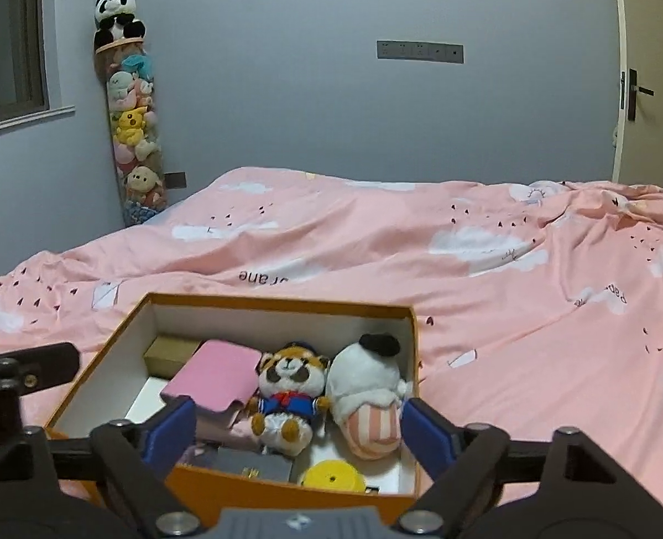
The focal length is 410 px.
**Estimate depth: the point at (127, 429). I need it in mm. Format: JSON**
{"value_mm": 87}

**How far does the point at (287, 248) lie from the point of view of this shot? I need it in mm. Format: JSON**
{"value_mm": 722}

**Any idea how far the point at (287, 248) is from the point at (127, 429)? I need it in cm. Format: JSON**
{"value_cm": 64.0}

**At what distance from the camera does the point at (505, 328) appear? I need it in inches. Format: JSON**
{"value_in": 21.1}

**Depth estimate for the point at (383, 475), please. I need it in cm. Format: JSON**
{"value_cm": 35.7}

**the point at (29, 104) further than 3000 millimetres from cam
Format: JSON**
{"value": false}

